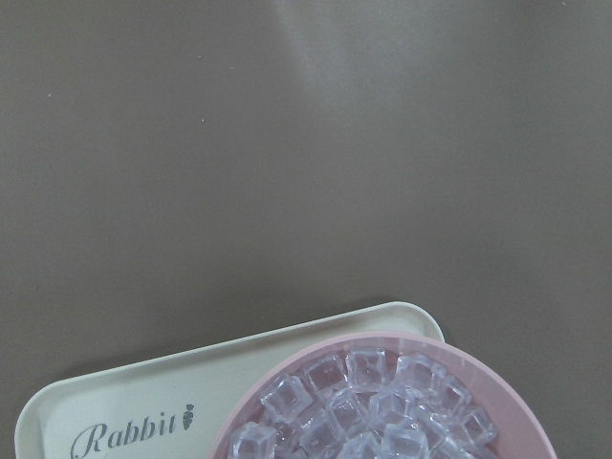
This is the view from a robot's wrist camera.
1. How far would I have to move to get from the point at x=328, y=432 to the point at x=270, y=428 in a straight line?
a: 37 millimeters b: 25 millimeters
a
2. From where the camera sits, does the point at x=270, y=428 lie nearer than the point at x=548, y=33?
a: No b: Yes
b
3. Order the point at x=224, y=114 and the point at x=537, y=431 by distance to the camera: which is closest?
a: the point at x=537, y=431 b: the point at x=224, y=114
a
4. Estimate the distance between the camera and the point at x=328, y=432.
a: 419 millimeters b: 270 millimeters
b
5. Range to the point at x=539, y=192?
a: 384 millimeters b: 130 millimeters c: 659 millimeters d: 223 millimeters
a
6. Find the distance between the point at x=491, y=439 and the camera.
a: 274 millimeters b: 158 millimeters
a
